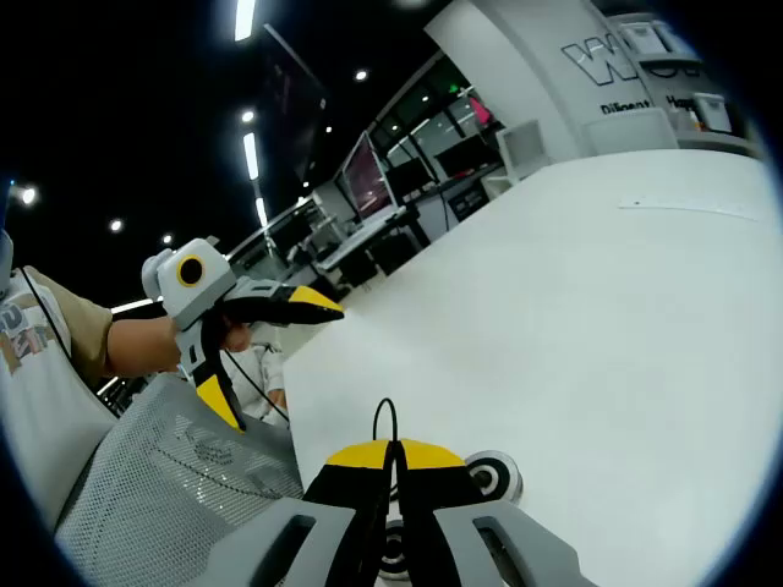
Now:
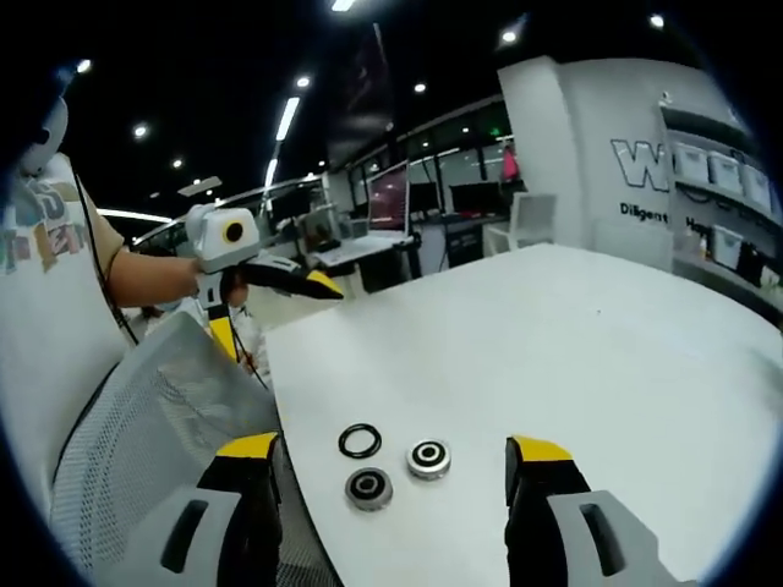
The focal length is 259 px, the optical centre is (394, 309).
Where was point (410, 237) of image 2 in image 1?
[402, 208]
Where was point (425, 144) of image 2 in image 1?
[394, 128]
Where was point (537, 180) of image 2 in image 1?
[512, 115]
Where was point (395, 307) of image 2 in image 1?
[408, 285]
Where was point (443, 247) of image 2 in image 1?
[446, 211]
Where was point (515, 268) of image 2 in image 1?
[526, 197]
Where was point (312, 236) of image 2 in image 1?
[321, 253]
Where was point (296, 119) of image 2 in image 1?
[261, 154]
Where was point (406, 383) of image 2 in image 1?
[436, 371]
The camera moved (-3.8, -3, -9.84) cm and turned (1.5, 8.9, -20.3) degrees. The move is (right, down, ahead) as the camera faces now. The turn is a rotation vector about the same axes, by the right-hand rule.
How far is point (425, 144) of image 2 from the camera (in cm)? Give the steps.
In image 1: (394, 128)
Lens distortion: too large to triangulate
Depth ≈ 345.1 cm
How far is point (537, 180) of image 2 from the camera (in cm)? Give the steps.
In image 1: (512, 115)
Lens distortion: too large to triangulate
Depth ≈ 187.2 cm
